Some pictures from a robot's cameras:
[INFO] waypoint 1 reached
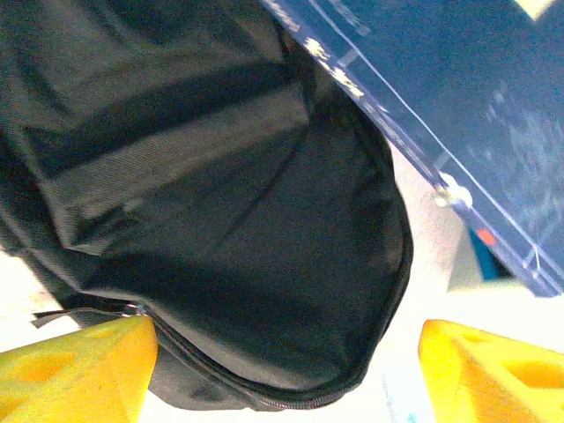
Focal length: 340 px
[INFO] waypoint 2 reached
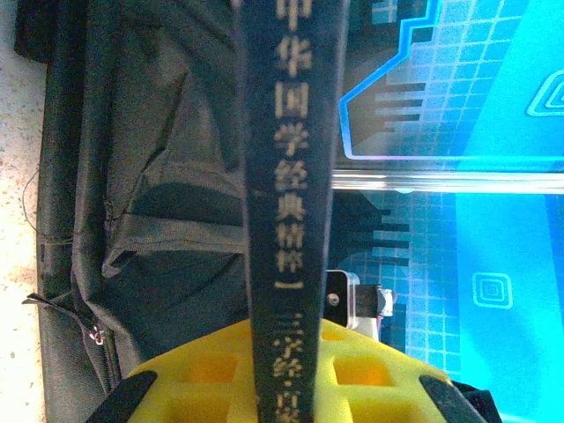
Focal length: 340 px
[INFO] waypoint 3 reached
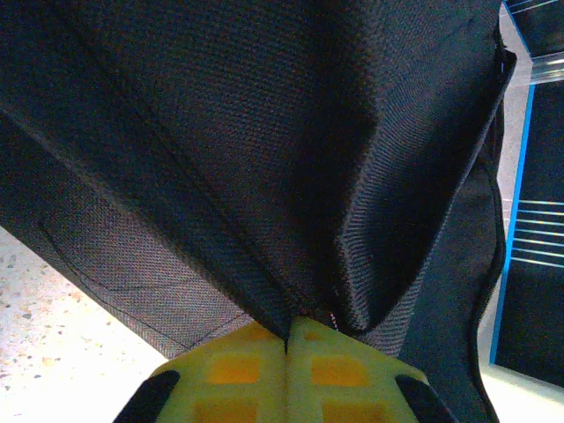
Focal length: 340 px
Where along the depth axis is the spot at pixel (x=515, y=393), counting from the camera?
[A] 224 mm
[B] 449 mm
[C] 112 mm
B
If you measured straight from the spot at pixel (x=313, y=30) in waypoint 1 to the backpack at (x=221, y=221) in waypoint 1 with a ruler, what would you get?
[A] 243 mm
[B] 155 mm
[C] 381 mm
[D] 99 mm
B
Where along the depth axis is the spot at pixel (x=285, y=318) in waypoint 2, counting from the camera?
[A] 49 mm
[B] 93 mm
A
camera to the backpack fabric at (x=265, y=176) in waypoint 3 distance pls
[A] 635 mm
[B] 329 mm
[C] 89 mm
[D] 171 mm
C
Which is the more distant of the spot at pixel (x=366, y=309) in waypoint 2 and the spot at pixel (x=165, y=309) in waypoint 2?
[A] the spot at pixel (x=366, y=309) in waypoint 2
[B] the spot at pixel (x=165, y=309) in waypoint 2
B
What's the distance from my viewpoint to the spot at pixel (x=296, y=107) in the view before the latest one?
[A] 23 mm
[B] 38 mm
B
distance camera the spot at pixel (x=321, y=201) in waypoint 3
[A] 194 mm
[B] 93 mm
B
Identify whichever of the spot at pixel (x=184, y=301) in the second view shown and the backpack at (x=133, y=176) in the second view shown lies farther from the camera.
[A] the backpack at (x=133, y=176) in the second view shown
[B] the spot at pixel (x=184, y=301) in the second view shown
B
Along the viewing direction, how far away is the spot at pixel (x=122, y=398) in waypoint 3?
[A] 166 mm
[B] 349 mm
A
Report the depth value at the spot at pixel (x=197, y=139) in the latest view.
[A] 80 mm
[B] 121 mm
A
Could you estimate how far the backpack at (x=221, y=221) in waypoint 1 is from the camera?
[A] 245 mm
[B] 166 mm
A
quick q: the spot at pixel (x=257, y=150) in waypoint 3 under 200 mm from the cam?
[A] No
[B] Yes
B
